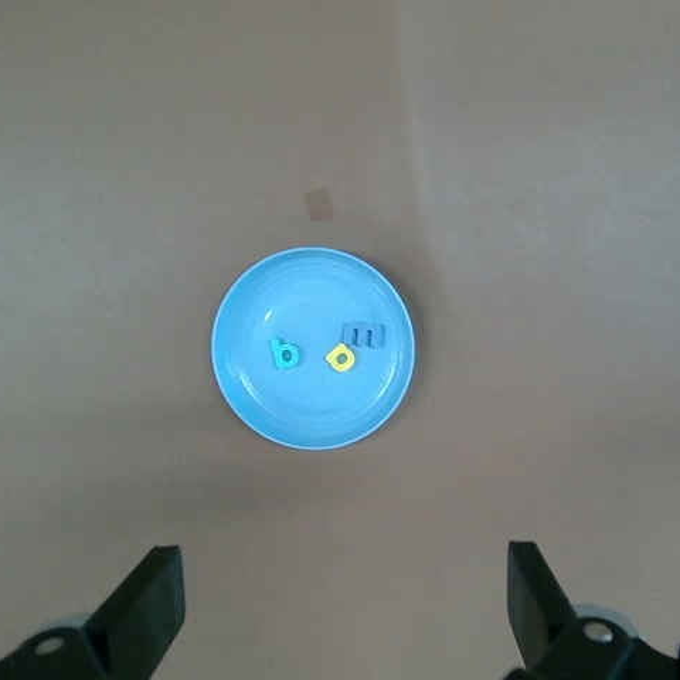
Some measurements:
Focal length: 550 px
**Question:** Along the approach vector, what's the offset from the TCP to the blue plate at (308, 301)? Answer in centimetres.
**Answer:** The blue plate at (308, 301) is 39.3 centimetres ahead.

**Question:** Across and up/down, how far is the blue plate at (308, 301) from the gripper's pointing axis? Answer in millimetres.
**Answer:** Go 65 millimetres left and 73 millimetres up.

